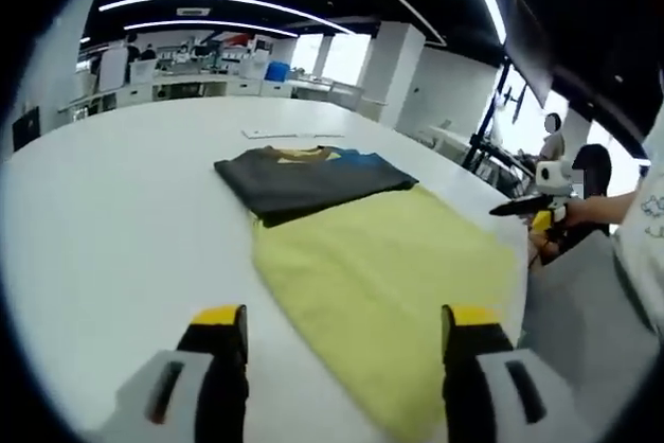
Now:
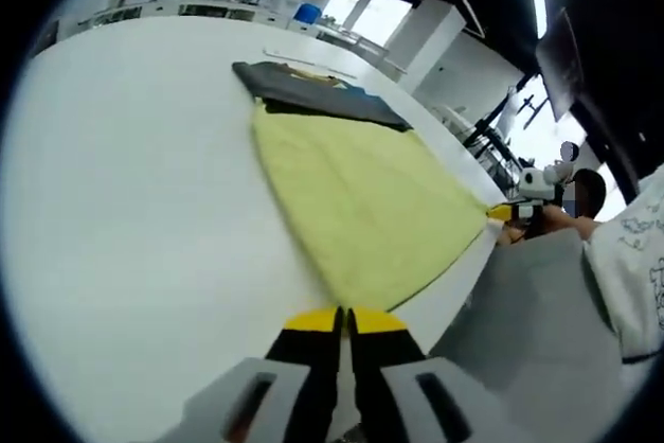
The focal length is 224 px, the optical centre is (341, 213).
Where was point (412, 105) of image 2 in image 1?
[407, 147]
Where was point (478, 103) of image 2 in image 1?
[460, 111]
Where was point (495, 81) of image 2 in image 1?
[468, 83]
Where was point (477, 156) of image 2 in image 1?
[476, 168]
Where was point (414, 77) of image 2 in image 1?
[394, 106]
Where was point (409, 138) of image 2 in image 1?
[416, 193]
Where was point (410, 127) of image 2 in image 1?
[415, 181]
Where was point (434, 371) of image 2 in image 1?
on the gripper
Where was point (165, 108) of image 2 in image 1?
[154, 249]
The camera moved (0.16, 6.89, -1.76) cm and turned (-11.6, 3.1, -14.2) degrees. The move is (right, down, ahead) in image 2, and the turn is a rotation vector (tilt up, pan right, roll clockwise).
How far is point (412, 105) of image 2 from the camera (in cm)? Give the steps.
In image 1: (407, 147)
Lens distortion: too large to triangulate
Depth by eye ≈ 74.6 cm
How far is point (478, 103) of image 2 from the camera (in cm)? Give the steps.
In image 1: (460, 111)
Lens distortion: too large to triangulate
Depth by eye ≈ 390.3 cm
